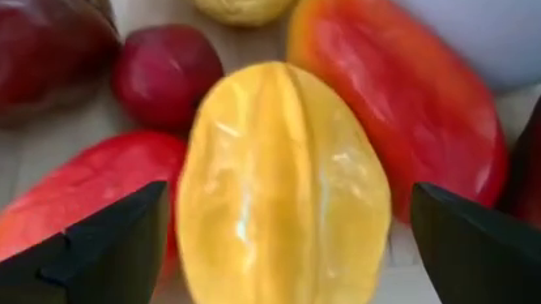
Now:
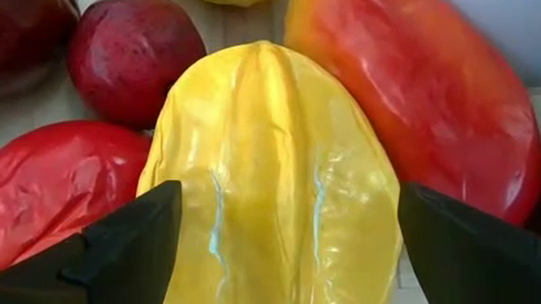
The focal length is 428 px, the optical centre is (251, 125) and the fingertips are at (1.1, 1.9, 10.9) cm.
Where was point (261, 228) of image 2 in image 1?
[278, 216]
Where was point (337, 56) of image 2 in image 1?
[333, 73]
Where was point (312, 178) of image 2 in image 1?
[319, 177]
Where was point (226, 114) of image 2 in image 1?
[250, 125]
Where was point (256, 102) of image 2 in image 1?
[274, 115]
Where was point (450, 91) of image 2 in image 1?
[427, 101]
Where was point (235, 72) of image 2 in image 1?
[256, 90]
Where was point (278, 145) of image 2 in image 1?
[294, 151]
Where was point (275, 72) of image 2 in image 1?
[288, 90]
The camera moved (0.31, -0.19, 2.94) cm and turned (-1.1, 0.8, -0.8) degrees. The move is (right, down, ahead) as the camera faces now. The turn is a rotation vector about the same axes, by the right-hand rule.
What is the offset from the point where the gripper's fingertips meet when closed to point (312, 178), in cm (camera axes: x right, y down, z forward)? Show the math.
In image 1: (319, 177)
Lens distortion: small
Corrected for the turn = (319, 177) rotated by (1.1, -0.8, 0.8) degrees = (312, 169)
Shift in y = 169 - 178 = -9 px, too small to triangulate
Estimated depth ≈ 11.0 cm
Right of the camera = (x - centre x) * depth / focal length = (312 - 251) * 11.0 / 428 = 1.6 cm
Down from the camera = (y - centre y) * depth / focal length = (178 - 125) * 11.0 / 428 = 1.4 cm
From the fingertips = (right, down, depth) - fingertips = (1.6, 1.4, 11.0) - (1.1, 1.9, 10.9) = (0.5, -0.5, 0.1) cm
Between the fingers? yes
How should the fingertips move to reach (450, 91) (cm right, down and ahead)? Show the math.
In image 1: (427, 101)
Lens distortion: small
Corrected for the turn = (427, 101) rotated by (1.1, -0.8, 0.8) degrees = (421, 95)
Shift in x = 421 - 450 = -29 px
Pixels from centre = 421 - 251 = 170 px
Depth = (focal length * move right - pixels from centre * move ahead) / shift = (428 * 0.31 - 170 * 2.94) / (-29) = (132.68 - 499.8) / (-29) = -367.12 / (-29) = 12.7 cm
Right of the camera = (x - centre x) * depth / focal length = (450 - 251) * 12.7 / 428 = 5.9 cm
Down from the camera = (y - centre y) * depth / focal length = (91 - 125) * 12.7 / 428 = -1.0 cm
From the fingertips = (right, down, depth) - fingertips = (5.9, -1.0, 12.7) - (1.1, 1.9, 10.9) = (4.8, -2.9, 1.8) cm
Between the fingers? no
